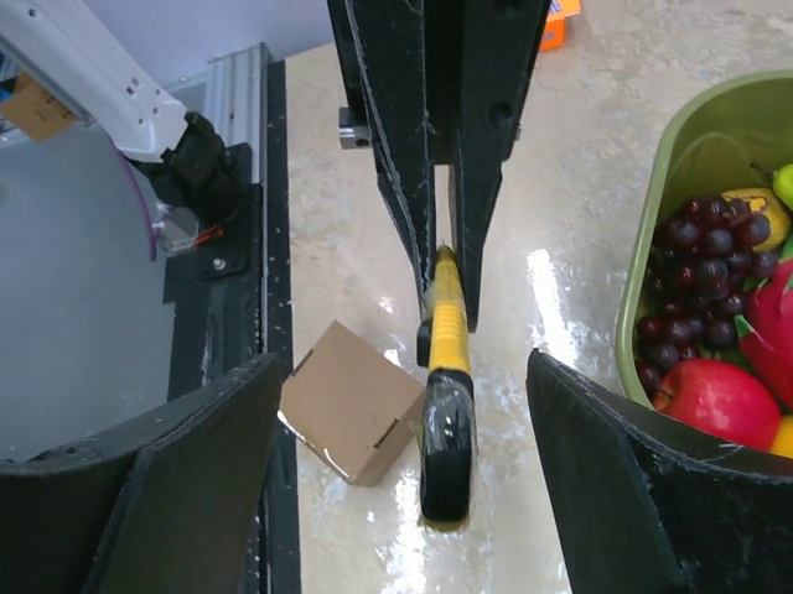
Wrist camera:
<question>Give the horizontal offset in the image from the fingertips to the red apple at pixel (714, 396).</question>
<answer>20.5cm to the right</answer>
<question>Give the horizontal offset in the image from the fingertips to the pink dragon fruit at pixel (766, 327).</question>
<answer>25.2cm to the right</answer>
<question>How far past the fingertips, in the pointing direction, is the pink dragon fruit at pixel (766, 327)?</question>
<answer>12.1cm</answer>
<question>depth from camera for the red apple at pixel (714, 396)</question>
<answer>31.9cm</answer>
